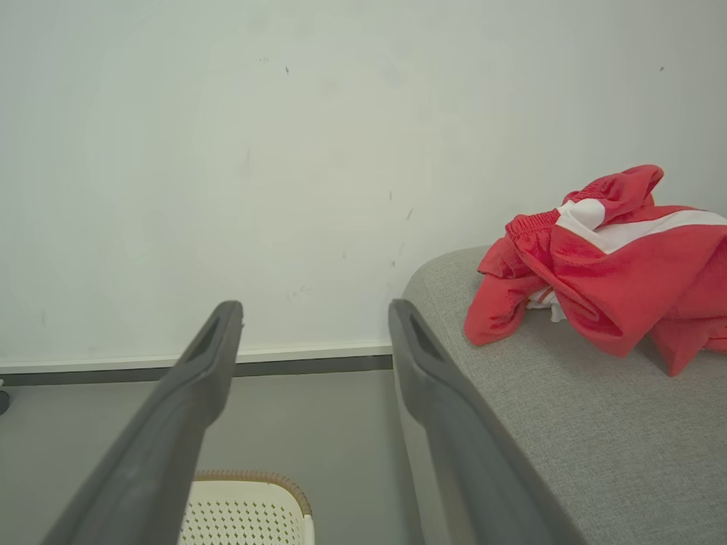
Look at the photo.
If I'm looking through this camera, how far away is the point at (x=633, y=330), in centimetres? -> Roughly 24.9 cm.
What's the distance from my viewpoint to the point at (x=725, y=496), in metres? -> Approximately 0.199 m.
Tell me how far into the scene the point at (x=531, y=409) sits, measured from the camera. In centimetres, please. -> 28.2 cm.
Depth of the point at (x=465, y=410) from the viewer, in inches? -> Close to 2.9 in.
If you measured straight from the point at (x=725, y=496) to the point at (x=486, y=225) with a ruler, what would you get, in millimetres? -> roughly 519 mm
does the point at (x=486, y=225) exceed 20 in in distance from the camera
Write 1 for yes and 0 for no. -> 1
